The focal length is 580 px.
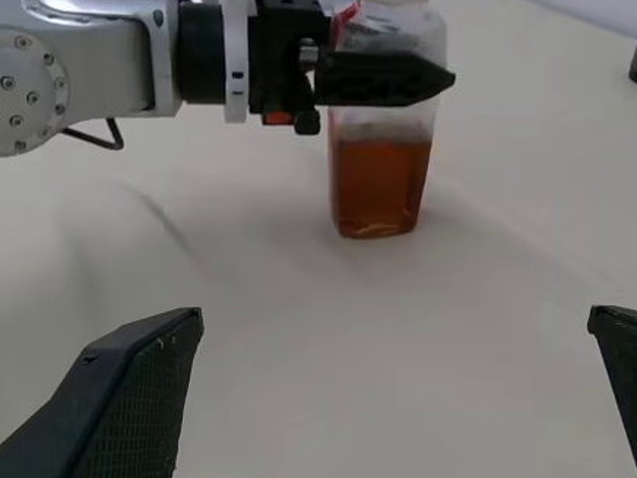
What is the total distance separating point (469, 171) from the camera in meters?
0.41

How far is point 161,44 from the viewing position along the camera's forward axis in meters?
0.28

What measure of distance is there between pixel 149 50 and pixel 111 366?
0.790 ft

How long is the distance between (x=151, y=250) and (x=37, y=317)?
7.2 centimetres

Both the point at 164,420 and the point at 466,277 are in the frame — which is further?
the point at 466,277

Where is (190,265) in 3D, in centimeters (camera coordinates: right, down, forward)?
(-7.3, 1.5, 33.4)

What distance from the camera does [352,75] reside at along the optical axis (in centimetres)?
28.2

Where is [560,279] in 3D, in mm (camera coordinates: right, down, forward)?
(135, 23, 316)

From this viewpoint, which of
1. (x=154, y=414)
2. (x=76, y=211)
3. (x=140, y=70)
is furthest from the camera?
(x=76, y=211)

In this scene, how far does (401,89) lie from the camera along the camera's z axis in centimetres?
29.1

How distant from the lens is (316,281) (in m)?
0.32

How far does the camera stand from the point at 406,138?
31.2 centimetres

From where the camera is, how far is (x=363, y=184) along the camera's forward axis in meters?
0.33

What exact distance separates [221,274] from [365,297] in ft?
0.27

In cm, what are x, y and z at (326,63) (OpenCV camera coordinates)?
(0.4, -8.4, 28.1)

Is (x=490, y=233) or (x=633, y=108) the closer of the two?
(x=490, y=233)

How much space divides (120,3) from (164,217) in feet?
0.45

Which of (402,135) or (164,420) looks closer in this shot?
(164,420)

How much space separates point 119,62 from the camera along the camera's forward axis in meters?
0.28

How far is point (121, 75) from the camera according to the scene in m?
0.28

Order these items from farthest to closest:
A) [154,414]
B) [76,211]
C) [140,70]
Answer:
[76,211], [140,70], [154,414]

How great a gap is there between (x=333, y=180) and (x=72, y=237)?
16.6cm

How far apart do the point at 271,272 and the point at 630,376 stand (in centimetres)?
25.1
